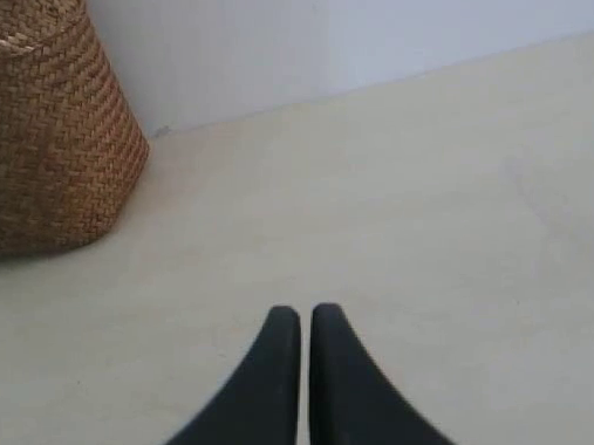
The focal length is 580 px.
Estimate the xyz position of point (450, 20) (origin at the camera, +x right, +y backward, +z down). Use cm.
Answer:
(16.2, -59.8, -21.3)

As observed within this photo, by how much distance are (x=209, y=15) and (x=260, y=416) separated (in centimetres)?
57.5

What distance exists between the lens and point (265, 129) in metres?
0.626

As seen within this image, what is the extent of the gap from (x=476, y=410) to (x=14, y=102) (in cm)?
38.8

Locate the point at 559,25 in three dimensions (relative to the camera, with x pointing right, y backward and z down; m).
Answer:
(0.278, -0.602, -0.210)

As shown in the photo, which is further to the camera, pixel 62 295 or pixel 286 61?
pixel 286 61

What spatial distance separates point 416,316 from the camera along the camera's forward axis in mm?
359

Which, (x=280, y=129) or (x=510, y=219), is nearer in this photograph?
(x=510, y=219)

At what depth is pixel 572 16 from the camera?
59.7cm

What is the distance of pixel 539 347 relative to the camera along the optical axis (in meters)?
0.320

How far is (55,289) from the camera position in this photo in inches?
19.12

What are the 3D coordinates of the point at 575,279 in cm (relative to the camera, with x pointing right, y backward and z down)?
(16.8, -35.0, 3.4)

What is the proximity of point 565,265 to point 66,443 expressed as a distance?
12.61 inches

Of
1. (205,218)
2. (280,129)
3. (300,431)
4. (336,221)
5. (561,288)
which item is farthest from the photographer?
(280,129)

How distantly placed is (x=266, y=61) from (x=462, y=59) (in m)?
0.215

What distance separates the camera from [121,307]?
445mm

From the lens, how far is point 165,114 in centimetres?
66.1

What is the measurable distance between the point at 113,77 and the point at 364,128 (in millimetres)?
249

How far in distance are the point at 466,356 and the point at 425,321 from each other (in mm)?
35

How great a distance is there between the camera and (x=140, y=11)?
58.8 cm

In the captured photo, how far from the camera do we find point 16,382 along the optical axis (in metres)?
0.408

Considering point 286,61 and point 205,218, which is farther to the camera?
point 286,61

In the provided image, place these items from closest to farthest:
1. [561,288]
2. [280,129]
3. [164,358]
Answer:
[561,288] < [164,358] < [280,129]
